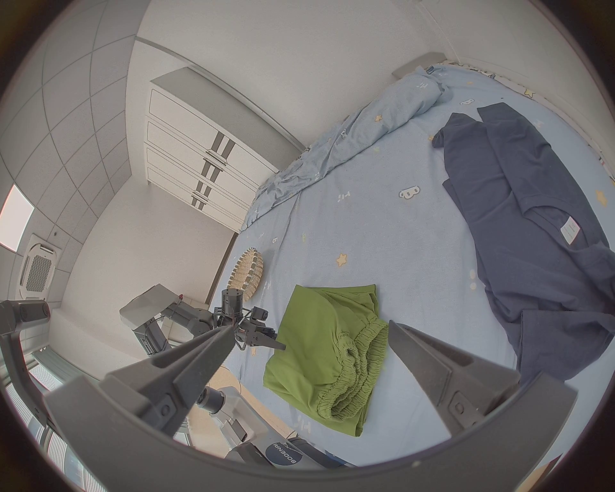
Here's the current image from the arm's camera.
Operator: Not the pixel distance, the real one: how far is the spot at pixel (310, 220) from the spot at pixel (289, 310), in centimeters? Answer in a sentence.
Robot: distance from the spot at pixel (310, 220) to the spot at pixel (289, 310) is roughly 35 centimeters
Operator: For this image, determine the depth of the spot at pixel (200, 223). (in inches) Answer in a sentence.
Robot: The spot at pixel (200, 223) lies at roughly 123 inches from the camera.
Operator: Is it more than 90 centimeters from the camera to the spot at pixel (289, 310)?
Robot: No
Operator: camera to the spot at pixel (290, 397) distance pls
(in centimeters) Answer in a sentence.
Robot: The spot at pixel (290, 397) appears at a camera distance of 27 centimeters.
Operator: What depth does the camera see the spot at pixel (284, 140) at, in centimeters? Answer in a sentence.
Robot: The range from the camera to the spot at pixel (284, 140) is 159 centimeters.
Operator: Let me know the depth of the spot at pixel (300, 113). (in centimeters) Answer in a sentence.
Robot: The depth of the spot at pixel (300, 113) is 135 centimeters.
